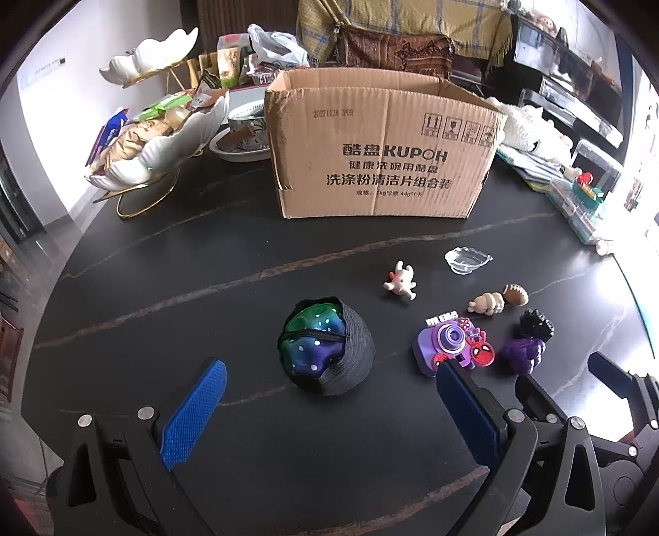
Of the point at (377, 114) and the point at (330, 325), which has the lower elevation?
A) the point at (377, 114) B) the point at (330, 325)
B
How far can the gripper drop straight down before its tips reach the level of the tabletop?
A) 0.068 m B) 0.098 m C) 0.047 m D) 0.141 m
A
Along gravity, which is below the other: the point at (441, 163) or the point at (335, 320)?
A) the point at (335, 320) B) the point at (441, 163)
A
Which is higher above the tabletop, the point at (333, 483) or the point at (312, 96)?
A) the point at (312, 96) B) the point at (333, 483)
A
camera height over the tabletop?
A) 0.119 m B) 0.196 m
B
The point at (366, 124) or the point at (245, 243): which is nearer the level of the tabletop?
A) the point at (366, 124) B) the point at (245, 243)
B
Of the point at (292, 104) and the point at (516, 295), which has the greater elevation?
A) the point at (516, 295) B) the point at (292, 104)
B
